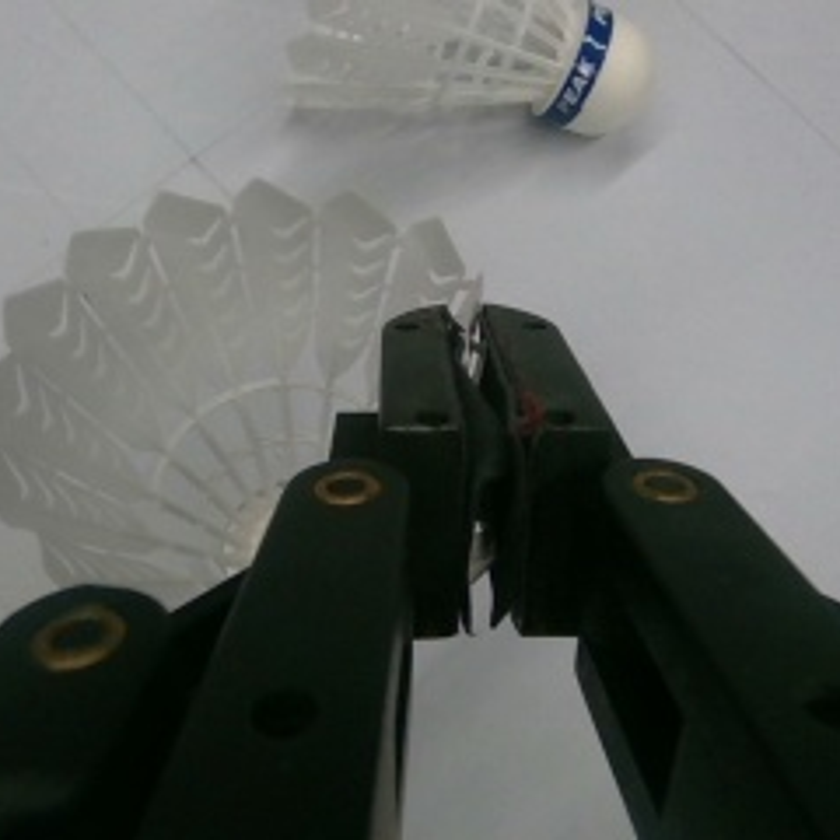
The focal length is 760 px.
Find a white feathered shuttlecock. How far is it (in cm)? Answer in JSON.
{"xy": [183, 369], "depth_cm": 16.3}
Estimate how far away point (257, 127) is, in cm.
17.9
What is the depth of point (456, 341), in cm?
11.3
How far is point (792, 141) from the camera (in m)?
0.186
